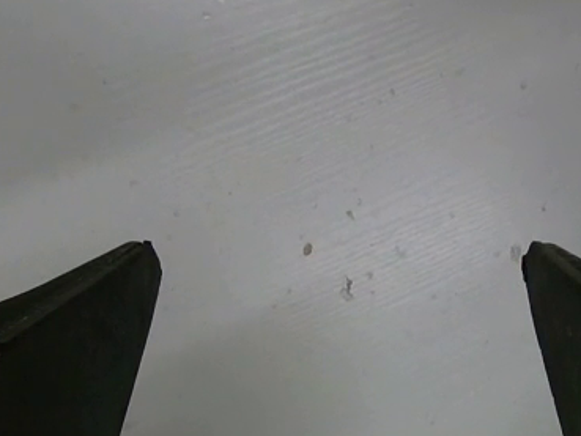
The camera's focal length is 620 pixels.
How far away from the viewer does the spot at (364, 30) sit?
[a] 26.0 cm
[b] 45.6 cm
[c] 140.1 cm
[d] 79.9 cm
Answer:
[a]
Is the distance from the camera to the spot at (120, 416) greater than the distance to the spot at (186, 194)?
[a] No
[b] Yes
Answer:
[a]
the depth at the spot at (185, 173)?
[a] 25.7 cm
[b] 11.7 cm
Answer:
[a]
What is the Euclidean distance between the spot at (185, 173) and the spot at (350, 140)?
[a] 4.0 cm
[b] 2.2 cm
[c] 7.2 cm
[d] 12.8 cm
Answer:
[c]
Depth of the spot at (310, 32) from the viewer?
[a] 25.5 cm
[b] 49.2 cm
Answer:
[a]
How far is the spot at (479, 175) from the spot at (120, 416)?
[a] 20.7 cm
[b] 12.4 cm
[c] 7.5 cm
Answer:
[a]
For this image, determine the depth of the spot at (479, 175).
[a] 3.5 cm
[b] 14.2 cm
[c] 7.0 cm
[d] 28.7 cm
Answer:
[d]
